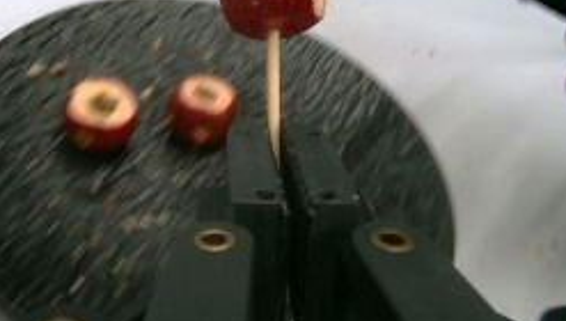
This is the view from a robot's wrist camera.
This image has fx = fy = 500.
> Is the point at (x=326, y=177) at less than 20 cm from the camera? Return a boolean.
True
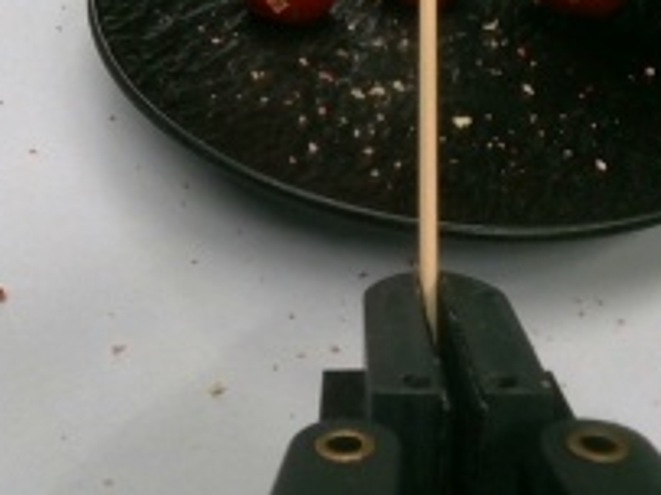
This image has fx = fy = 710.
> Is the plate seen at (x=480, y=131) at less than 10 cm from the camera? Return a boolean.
False
